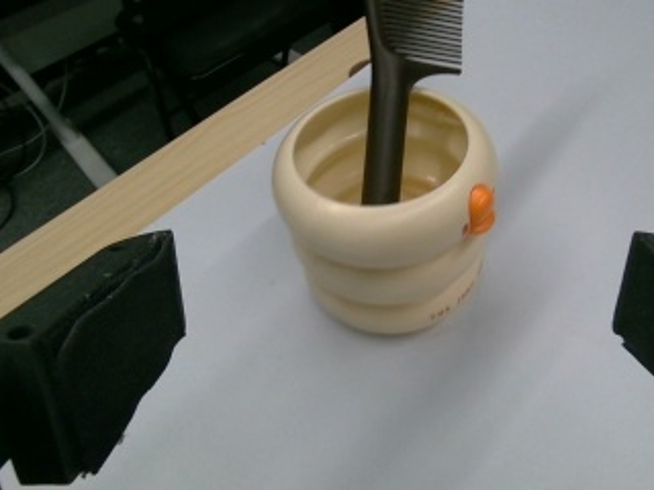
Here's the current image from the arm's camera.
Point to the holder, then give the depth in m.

(387, 229), 0.174 m

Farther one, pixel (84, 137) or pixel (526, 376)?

pixel (84, 137)

